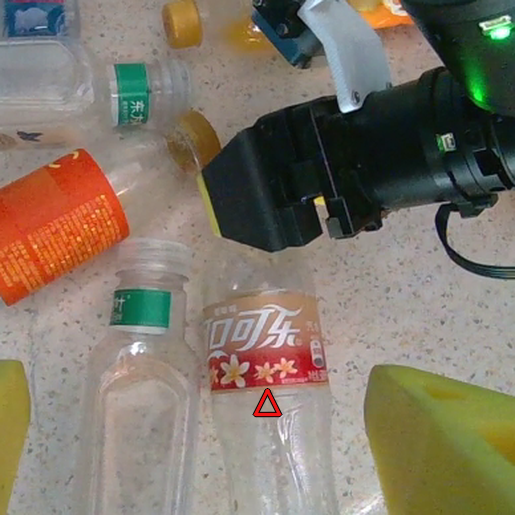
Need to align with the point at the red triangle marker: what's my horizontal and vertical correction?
Right by 3.4 cm, down by 12.4 cm
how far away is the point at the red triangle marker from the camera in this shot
About 24.5 cm
